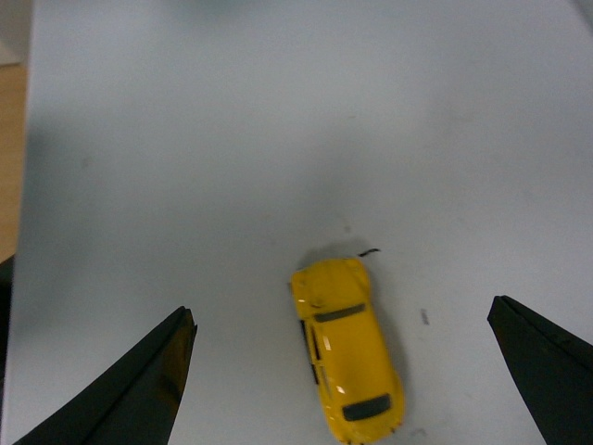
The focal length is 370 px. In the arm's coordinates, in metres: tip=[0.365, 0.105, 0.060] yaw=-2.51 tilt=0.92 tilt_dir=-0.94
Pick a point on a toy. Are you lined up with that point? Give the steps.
Toy: at (345, 348)
Where the gripper would land, going straight down: (308, 345)
Error right in the picture ≈ 0.018 m
Error up in the picture ≈ -0.002 m
Picture right, in the arm's axes = (cos(yaw), sin(yaw)) = (cos(-2.51), sin(-2.51)) = (-0.807, -0.590)
Picture up, in the arm's axes = (-sin(yaw), cos(yaw)) = (0.590, -0.807)
Move = error right · picture right + error up · picture up = 0.018 · (-0.807, -0.590) + (-0.002) · (0.590, -0.807) = (-0.016, -0.009) m
Goal = tip + move = (0.365, 0.105) + (-0.016, -0.009) = (0.349, 0.096) m
Length of the move = √((-0.016)² + (-0.009)²) = 0.018 m
Lined up (within 0.02 m)? 0.018 < 0.02, so yes
